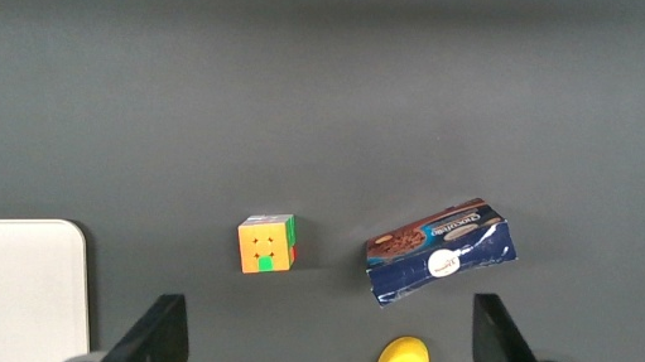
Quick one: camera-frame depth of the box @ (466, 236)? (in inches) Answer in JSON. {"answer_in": 21.2}
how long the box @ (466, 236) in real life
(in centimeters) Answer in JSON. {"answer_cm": 15.7}
